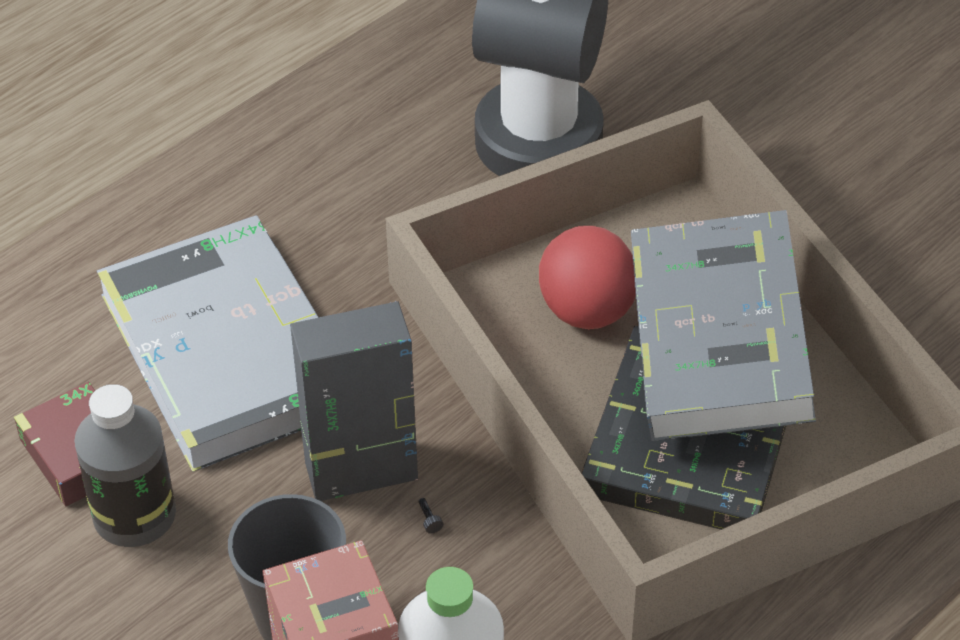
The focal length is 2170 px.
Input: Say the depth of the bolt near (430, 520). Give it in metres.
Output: 1.61 metres
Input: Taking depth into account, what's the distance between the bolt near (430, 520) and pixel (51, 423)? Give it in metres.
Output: 0.30 metres
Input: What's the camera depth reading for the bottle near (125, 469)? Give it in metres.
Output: 1.54 metres
